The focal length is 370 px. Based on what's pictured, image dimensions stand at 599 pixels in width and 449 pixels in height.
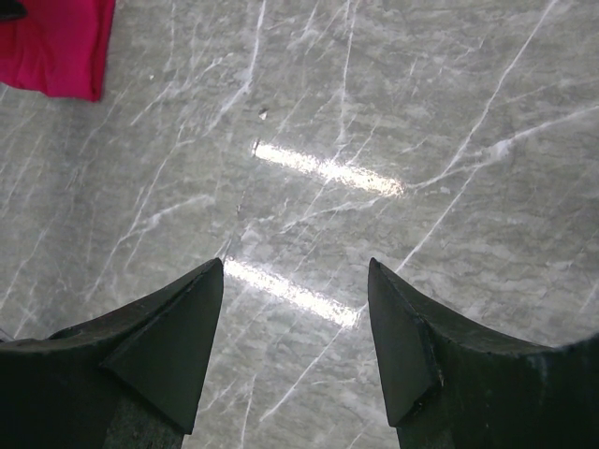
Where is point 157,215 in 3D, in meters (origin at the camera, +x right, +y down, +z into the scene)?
(-0.183, -0.009, 0.451)

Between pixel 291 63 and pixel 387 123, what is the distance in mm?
124

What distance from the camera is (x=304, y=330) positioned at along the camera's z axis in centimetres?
37.0

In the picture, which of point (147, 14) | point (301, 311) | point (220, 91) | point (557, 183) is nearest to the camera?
point (557, 183)

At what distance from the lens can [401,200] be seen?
336mm

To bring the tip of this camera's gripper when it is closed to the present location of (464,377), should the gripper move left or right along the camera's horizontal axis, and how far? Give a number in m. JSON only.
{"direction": "right", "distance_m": 0.030}

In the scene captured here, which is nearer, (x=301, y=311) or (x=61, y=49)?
(x=301, y=311)

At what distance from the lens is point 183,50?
442mm

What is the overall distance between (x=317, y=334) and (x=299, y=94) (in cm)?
24.4

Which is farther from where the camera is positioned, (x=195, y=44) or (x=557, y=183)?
(x=195, y=44)

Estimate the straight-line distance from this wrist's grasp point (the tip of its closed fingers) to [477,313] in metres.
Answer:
0.225

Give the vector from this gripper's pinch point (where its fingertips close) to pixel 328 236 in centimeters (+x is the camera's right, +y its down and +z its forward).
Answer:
(2.7, -0.5, 21.3)

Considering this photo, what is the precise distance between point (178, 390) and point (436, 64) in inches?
13.03

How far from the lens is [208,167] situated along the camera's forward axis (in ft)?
1.385

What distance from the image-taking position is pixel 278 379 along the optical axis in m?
0.380

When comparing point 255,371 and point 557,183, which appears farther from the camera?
point 255,371

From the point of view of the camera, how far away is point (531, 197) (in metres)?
0.295

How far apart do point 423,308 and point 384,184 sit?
10.19 inches

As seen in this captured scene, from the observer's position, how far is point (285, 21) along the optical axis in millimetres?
388

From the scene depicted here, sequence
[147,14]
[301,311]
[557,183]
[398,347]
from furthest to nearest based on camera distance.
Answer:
[147,14]
[301,311]
[557,183]
[398,347]

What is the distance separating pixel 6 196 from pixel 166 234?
340 mm

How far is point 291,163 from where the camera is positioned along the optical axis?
38.0 cm

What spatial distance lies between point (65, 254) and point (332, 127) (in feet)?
1.387

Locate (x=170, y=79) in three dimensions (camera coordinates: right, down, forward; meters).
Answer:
(-0.167, -0.176, 0.449)

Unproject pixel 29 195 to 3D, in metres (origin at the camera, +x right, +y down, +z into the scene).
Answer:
(-0.423, -0.041, 0.555)

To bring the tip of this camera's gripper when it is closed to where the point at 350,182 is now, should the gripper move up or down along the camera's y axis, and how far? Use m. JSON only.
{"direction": "up", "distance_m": 0.057}

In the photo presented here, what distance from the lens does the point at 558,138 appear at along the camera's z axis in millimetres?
288
